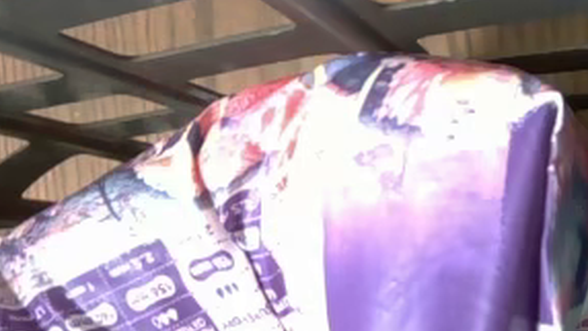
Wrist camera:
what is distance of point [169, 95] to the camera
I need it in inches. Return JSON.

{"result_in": 4}

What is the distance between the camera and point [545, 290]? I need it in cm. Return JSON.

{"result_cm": 6}

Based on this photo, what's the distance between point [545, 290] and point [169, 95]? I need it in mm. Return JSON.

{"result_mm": 69}

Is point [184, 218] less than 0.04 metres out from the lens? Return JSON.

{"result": false}

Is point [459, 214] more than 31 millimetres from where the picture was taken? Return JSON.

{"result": true}

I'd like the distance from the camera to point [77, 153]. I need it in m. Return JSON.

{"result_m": 0.14}

